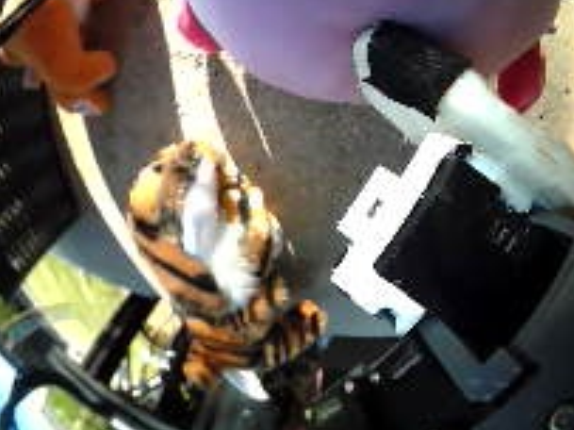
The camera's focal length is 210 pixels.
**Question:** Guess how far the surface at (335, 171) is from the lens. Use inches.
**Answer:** 4.9 in.

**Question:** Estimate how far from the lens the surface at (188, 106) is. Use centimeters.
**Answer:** 11.7 cm.

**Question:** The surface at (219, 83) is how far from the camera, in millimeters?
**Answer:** 107 mm.

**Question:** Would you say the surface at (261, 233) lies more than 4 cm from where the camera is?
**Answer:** Yep.

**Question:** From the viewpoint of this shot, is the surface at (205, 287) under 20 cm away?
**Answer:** Yep.

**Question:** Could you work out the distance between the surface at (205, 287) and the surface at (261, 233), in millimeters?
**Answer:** 32 mm.

